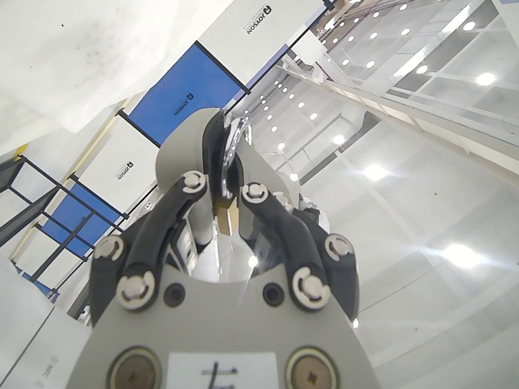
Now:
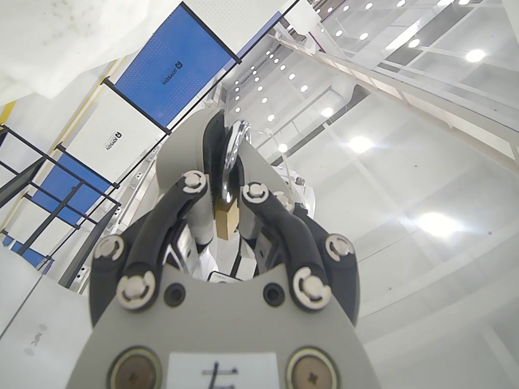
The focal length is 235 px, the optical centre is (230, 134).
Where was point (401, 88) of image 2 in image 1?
[413, 114]
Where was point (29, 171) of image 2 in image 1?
[42, 200]
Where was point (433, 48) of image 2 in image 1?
[442, 73]
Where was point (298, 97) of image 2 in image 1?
[308, 125]
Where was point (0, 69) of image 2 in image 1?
[37, 109]
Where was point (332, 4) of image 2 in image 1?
[337, 35]
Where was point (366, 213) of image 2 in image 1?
[386, 245]
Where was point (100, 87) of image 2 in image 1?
[115, 118]
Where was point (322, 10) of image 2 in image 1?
[328, 41]
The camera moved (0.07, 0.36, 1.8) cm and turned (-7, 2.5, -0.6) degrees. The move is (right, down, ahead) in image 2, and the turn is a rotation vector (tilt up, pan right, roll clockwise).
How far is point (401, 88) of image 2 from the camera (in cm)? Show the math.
Same point in image 1: (413, 114)
Lens distortion: too large to triangulate
Depth by eye ≈ 689.1 cm
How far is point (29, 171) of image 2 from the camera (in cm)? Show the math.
Same point in image 1: (42, 200)
Lens distortion: too large to triangulate
Depth by eye ≈ 182.8 cm
